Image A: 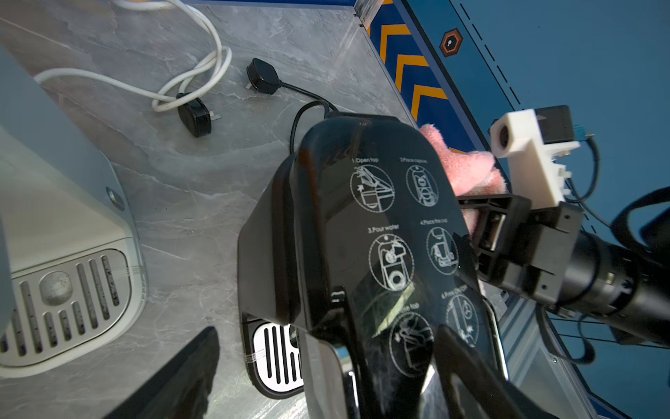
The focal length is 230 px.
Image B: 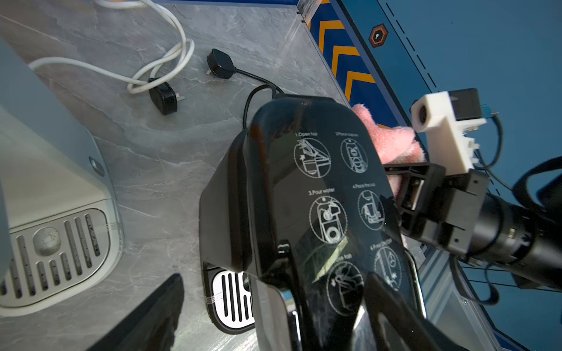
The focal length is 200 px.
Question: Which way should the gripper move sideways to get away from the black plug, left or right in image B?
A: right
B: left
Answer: A

